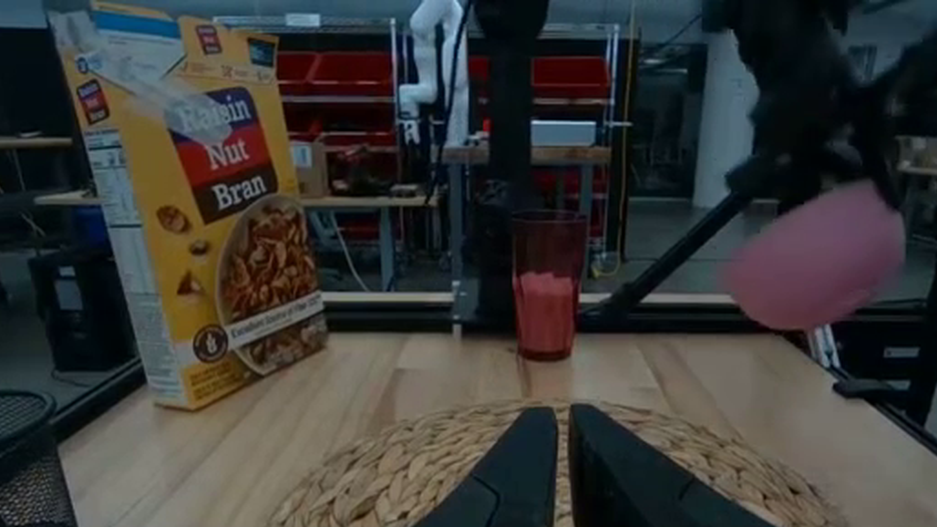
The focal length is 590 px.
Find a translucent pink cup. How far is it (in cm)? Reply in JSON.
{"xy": [545, 228], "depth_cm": 63.0}
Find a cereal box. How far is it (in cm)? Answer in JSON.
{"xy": [170, 75], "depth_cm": 49.2}
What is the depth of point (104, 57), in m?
0.444
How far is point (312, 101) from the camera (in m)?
4.256
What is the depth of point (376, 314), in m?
0.787
